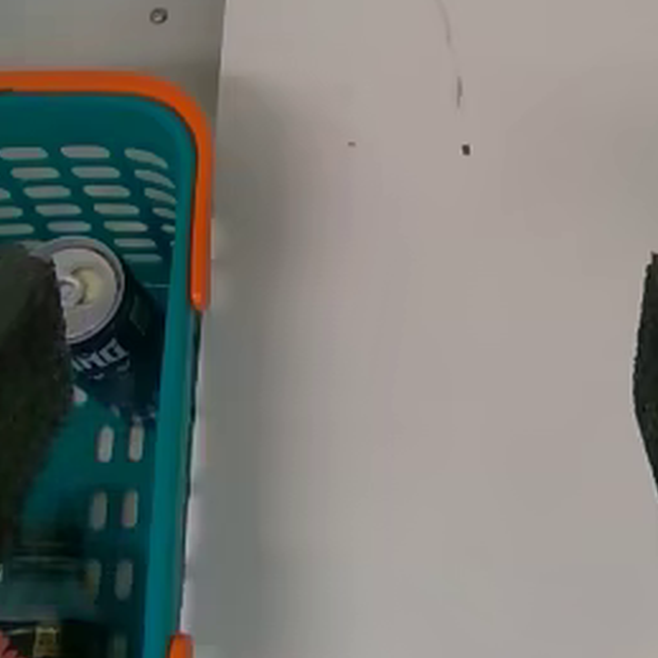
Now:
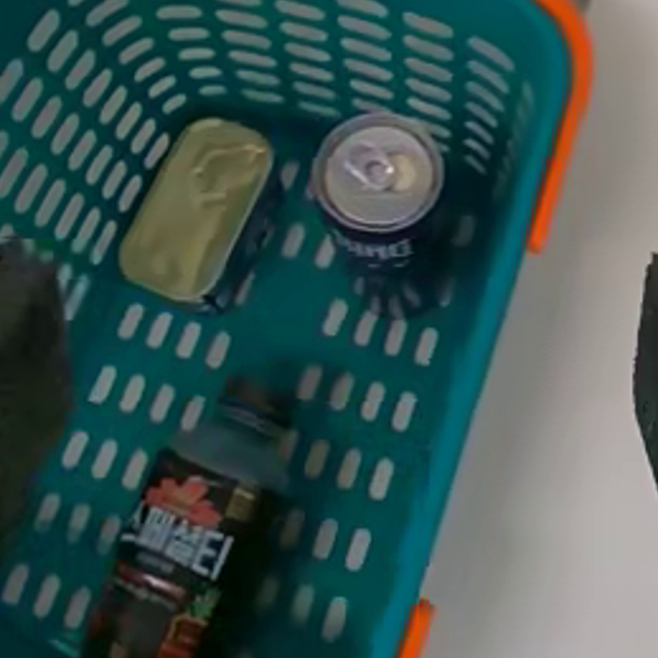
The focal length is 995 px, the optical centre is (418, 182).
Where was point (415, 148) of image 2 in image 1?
[95, 259]
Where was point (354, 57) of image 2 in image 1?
[41, 202]
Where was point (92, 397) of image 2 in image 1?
out of view
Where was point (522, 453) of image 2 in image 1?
[264, 487]
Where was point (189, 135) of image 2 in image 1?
out of view
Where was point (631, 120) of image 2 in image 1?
[282, 175]
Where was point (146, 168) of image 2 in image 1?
out of view
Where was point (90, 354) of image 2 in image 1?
out of view
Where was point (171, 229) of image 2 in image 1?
out of view
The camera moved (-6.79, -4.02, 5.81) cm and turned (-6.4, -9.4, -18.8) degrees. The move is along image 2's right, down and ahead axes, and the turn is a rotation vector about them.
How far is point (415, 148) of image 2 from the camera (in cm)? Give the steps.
Match in image 1: (95, 259)
Lens distortion: small
Corrected for the turn = (95, 259) rotated by (6.4, 9.4, 18.8) degrees = (275, 70)
Disparity in x = 275 - 415 = -140 px
Pixels from centre = 275 - 418 = -143 px
Depth = (focal length · move right - pixels from centre · move ahead) / disparity = (995 · (-6.79) - (-143) · 5.81) / (-140) = (-6756.05 - (-830.83)) / (-140) = -5925.22 / (-140) = 42.3 cm
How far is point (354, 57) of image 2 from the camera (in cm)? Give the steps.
Match in image 1: (41, 202)
Lens distortion: small
Corrected for the turn = (41, 202) rotated by (6.4, 9.4, 18.8) degrees = (244, 1)
Disparity in x = 244 - 354 = -110 px
Pixels from centre = 244 - 418 = -174 px
Depth = (focal length · move right - pixels from centre · move ahead) / disparity = (995 · (-6.79) - (-174) · 5.81) / (-110) = (-6756.05 - (-1010.94)) / (-110) = -5745.11 / (-110) = 52.2 cm
